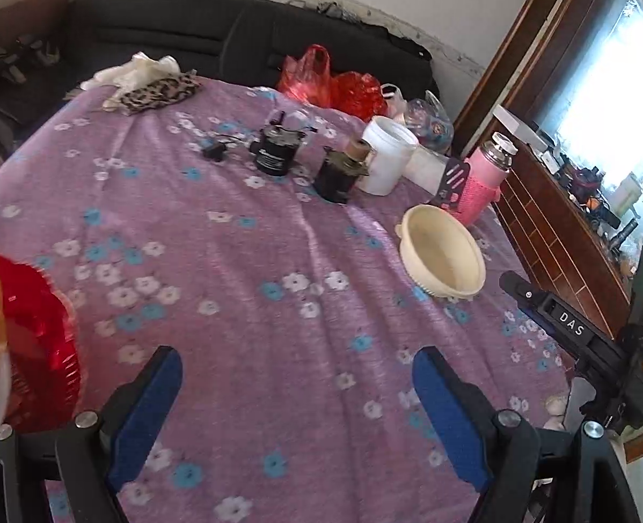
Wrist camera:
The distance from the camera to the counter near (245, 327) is 11.8 in.
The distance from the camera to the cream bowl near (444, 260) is 19.0 in.
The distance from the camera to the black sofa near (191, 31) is 42.5 in.
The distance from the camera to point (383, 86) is 53.6 in.
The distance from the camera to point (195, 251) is 13.0 in.
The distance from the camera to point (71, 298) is 9.4 in.
